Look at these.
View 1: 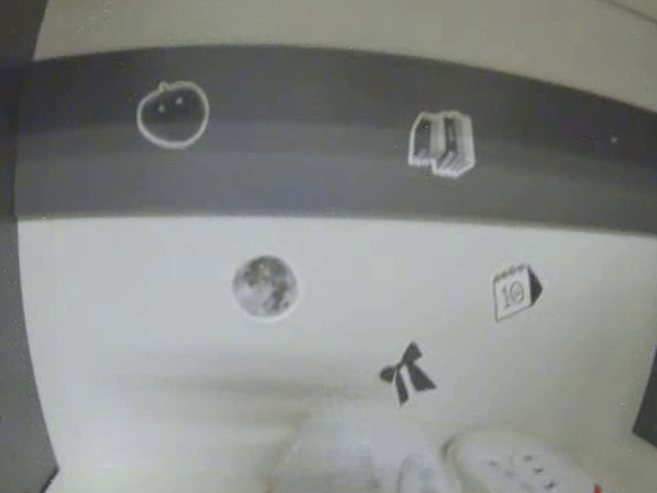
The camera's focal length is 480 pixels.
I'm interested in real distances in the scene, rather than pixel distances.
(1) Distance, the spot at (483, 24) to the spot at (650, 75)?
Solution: About 16.4 centimetres.
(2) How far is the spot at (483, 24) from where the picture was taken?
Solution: About 28.8 centimetres.
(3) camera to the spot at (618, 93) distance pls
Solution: About 30.4 centimetres.
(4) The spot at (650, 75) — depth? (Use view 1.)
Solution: About 30.6 centimetres.
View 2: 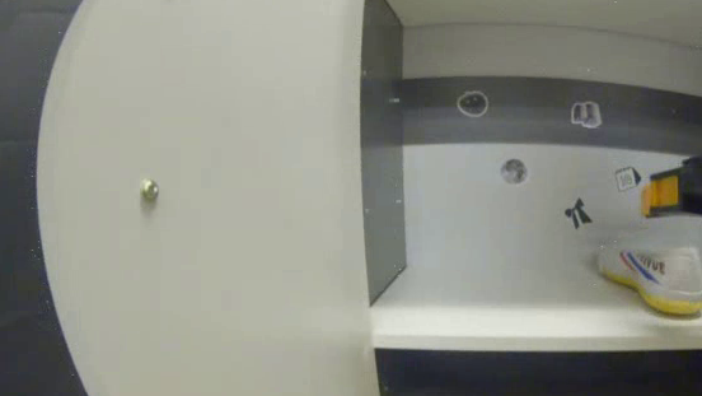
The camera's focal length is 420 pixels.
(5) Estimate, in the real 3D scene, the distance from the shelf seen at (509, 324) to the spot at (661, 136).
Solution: About 41.0 centimetres.
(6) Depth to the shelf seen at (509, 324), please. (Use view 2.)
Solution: About 33.2 centimetres.
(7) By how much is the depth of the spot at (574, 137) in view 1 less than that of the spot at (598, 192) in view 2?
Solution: 19.5 centimetres.
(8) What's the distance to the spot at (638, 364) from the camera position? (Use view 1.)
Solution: About 34.1 centimetres.
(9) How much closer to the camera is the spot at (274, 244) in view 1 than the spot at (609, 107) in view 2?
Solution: 19.8 centimetres.
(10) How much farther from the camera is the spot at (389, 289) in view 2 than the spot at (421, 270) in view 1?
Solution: 17.7 centimetres.
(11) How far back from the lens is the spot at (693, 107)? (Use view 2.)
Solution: About 44.1 centimetres.
